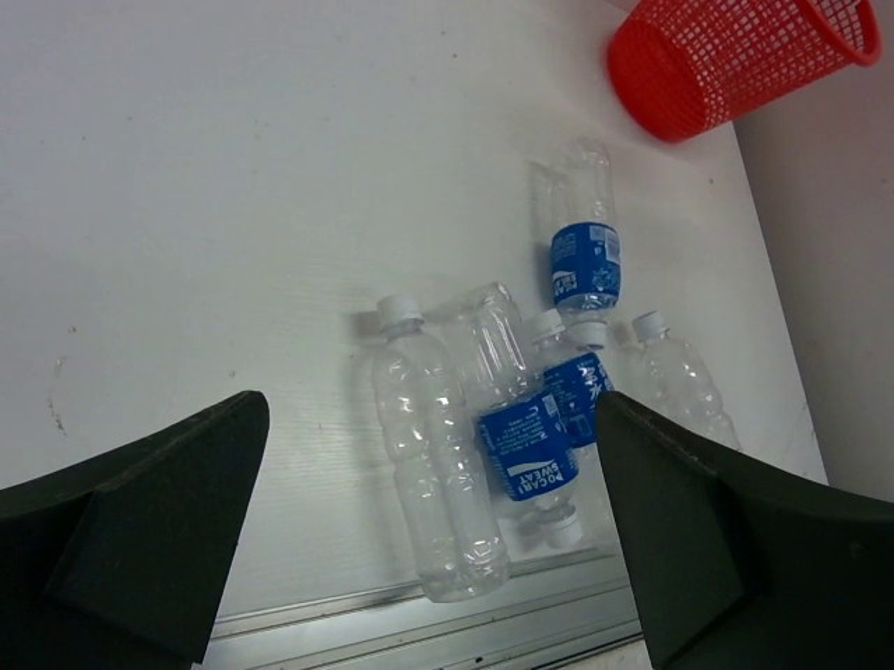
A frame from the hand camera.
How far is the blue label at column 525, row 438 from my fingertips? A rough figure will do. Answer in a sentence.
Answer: The Euclidean distance from the gripper fingertips to the blue label at column 525, row 438 is 26 centimetres.
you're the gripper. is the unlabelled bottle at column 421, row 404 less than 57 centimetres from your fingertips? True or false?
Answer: True
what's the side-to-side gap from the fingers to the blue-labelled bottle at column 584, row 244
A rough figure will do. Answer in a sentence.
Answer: The lateral move that lines the hand up with the blue-labelled bottle at column 584, row 244 is 13 centimetres right.
